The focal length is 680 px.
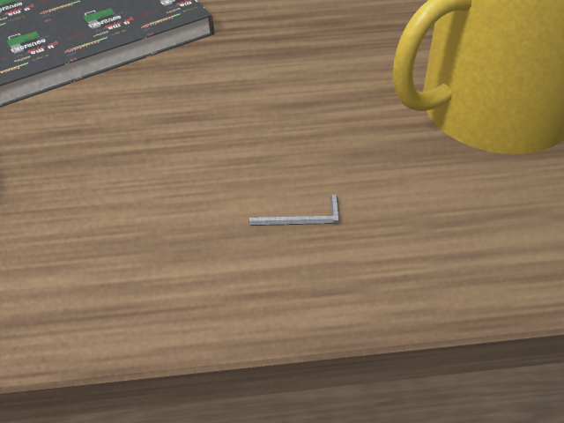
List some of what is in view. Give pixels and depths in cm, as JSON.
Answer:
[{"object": "mug", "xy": [488, 71], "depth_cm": 33.8}]

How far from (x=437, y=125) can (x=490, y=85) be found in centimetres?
4.9

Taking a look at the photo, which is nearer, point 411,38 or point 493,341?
point 493,341

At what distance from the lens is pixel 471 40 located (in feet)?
1.094

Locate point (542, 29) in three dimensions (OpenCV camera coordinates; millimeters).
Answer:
(120, -84, 312)

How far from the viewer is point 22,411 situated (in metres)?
0.296

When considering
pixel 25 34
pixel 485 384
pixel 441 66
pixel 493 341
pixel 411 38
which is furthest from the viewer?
pixel 485 384

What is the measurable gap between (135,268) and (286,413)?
0.766m

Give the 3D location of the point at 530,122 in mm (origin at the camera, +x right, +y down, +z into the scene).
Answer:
(129, -46, 353)

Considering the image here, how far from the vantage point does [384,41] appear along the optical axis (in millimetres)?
442

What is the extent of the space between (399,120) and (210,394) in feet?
0.618

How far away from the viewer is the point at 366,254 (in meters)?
0.326

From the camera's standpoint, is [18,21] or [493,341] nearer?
[493,341]

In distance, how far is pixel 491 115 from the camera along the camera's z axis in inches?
13.95

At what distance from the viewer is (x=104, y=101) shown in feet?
1.331

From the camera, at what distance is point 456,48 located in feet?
1.130

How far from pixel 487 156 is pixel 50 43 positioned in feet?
0.888

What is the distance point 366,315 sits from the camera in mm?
302
